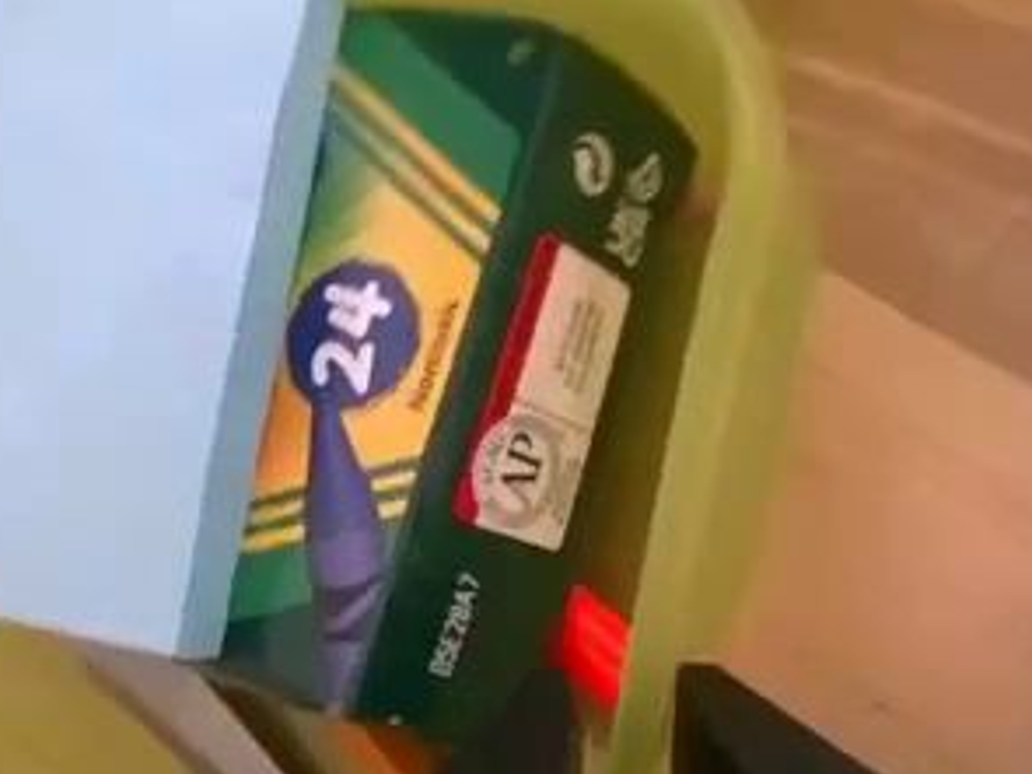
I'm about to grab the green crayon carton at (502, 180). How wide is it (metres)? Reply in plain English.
The estimated width of the green crayon carton at (502, 180) is 0.036 metres.
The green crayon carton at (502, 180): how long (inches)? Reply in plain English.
End to end, the green crayon carton at (502, 180) spans about 2.9 inches.
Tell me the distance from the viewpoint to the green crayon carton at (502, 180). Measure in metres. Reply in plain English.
The estimated depth of the green crayon carton at (502, 180) from the camera is 0.115 metres.
